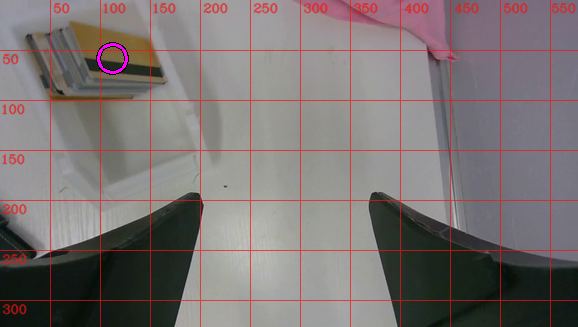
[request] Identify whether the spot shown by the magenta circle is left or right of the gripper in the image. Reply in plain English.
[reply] Left, that's it.
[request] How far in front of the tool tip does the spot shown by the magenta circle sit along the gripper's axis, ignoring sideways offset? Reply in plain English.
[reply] It's 17.2 centimeters.
